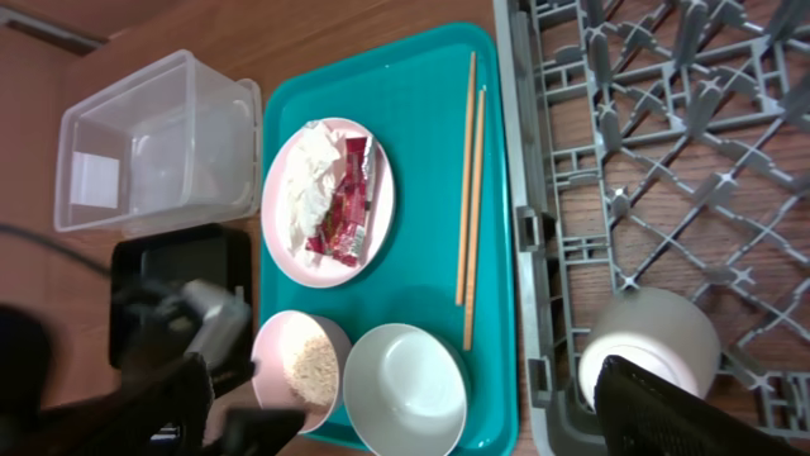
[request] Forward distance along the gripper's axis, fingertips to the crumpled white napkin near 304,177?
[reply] 358 mm.
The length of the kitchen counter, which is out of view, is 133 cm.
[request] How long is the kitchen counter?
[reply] The kitchen counter is 133 cm long.
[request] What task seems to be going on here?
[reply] Dishes seem to be getting moved from a tray into a dish rack.
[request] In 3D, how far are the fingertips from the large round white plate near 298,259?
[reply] 397 mm.
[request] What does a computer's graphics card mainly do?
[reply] It produces the images that are shown on the screen.
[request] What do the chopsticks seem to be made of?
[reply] Wood or bamboo
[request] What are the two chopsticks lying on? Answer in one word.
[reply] Tray
